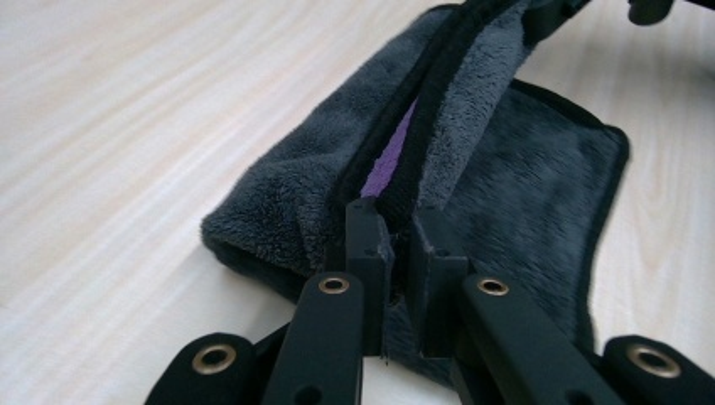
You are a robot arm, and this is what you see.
(1) Tell me how far it is between the spot at pixel column 422, row 382 and the spot at pixel column 663, row 110. I need it in inches. Round it. Don't use digits.
Solution: eleven inches
(2) Estimate the real-world distance between the spot at pixel column 56, row 321 and the spot at pixel column 424, row 311. I need it in inches. Round it. Don't use digits.
Solution: six inches
(3) Could you work out the distance between the spot at pixel column 424, row 188 and the spot at pixel column 265, row 304 (inches)? Round it. Don't use digits.
Solution: four inches
